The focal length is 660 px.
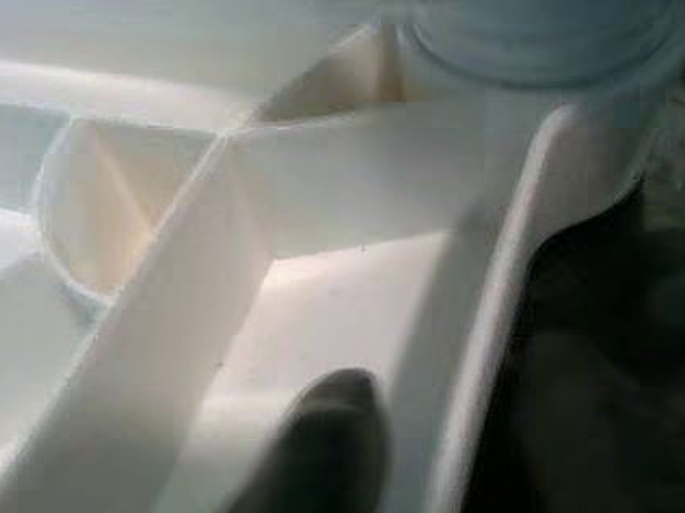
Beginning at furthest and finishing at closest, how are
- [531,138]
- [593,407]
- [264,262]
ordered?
[264,262] > [531,138] > [593,407]

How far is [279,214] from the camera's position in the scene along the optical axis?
134 millimetres

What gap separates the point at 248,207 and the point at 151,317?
3.4 centimetres

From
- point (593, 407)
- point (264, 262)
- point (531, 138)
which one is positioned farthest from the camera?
point (264, 262)

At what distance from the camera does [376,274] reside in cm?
13.0

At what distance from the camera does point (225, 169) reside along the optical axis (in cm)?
12.5

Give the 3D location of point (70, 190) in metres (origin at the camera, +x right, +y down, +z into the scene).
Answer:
(-0.051, -0.012, 0.129)

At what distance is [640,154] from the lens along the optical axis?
11.1 centimetres

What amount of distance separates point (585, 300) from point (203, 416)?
7.4cm

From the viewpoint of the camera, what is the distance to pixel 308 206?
0.435 ft

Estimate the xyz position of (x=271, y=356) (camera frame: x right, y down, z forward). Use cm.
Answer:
(-1.3, 1.9, 12.2)

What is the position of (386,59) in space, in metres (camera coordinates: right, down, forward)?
(0.009, -0.039, 0.133)

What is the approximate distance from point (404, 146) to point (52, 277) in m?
0.069

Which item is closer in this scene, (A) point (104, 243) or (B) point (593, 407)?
(B) point (593, 407)

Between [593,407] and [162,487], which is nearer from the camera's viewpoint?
[593,407]

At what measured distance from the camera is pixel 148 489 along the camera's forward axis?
10.6cm

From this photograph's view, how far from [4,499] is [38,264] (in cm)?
5.3

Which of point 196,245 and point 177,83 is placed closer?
point 196,245

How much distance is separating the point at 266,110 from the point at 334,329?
0.043 meters

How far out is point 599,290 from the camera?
0.407 feet

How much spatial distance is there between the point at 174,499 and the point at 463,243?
0.064 m

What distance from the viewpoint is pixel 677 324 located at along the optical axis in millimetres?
112

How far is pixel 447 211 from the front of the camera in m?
0.117
